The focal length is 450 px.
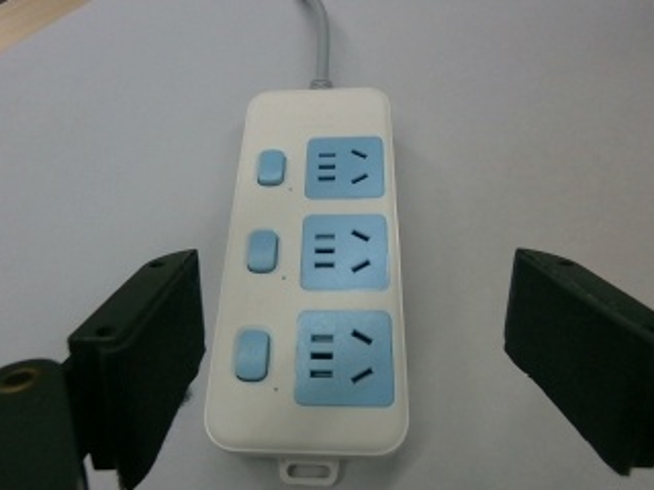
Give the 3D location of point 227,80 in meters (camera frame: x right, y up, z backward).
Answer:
(-0.062, 0.103, -0.278)

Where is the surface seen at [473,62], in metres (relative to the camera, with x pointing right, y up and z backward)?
(0.089, 0.112, -0.272)

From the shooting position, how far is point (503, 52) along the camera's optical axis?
275 millimetres

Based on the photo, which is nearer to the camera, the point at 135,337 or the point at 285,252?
the point at 135,337

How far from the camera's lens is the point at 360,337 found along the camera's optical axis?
168mm

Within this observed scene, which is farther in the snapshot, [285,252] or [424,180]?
[424,180]

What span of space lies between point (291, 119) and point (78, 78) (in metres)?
0.169

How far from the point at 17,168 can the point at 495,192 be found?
0.875ft

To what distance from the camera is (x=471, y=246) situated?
211 mm

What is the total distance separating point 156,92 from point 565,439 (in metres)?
0.282

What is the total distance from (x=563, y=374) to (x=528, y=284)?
1.8 centimetres

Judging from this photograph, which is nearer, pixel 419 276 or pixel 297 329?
pixel 297 329

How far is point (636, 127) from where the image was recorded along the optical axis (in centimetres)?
24.0

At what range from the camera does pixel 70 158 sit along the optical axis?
0.254 meters

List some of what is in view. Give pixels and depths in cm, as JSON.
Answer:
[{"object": "strip", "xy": [313, 276], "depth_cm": 17.7}]

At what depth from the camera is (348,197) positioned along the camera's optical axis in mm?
193

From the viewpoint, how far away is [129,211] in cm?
23.3

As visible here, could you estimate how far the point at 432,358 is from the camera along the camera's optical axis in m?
0.187
